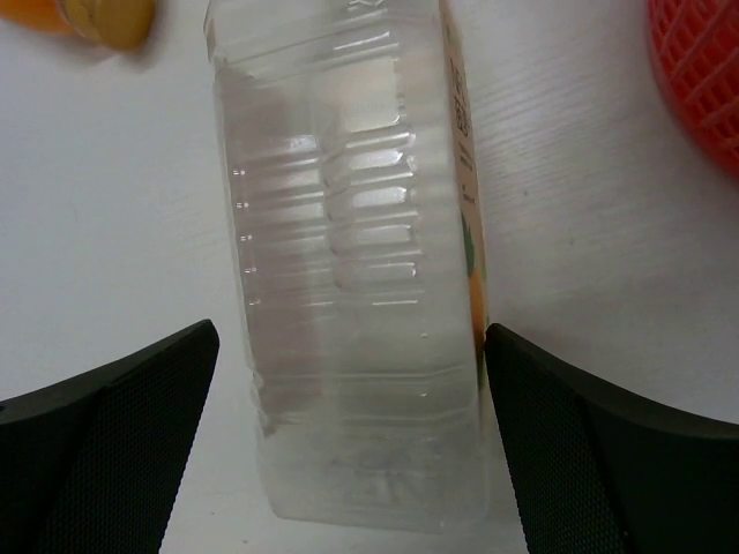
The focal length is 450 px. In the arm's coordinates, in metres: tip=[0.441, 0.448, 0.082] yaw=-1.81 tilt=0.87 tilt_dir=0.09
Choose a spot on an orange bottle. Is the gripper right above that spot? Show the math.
Orange bottle: pixel (117, 23)
Where the gripper would land: (365, 327)
Gap right in the picture: about -0.135 m
Gap up in the picture: about 0.136 m
Picture right, in the arm's axes = (cos(yaw), sin(yaw)) = (cos(-1.81), sin(-1.81)) = (-0.237, -0.972)
Picture up, in the arm's axes = (-sin(yaw), cos(yaw)) = (0.972, -0.237)
Move = gap right * picture right + gap up * picture up = -0.135 * (-0.237, -0.972) + 0.136 * (0.972, -0.237) = (0.164, 0.099) m
Target = tip + move = (0.441, 0.448) + (0.164, 0.099) = (0.605, 0.547) m
Distance to move = sqrt(0.164^2 + 0.099^2) = 0.192 m
Lined up (within 0.02 m)? 0.192 >= 0.02, so no
